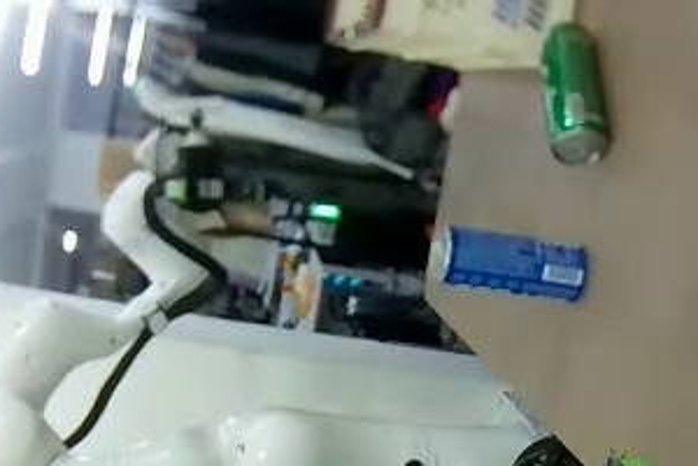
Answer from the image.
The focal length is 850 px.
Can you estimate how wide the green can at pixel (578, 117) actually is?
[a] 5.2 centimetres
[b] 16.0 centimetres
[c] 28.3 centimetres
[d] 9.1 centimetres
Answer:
a
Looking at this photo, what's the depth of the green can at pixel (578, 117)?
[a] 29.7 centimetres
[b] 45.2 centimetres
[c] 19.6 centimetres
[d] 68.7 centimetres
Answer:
d
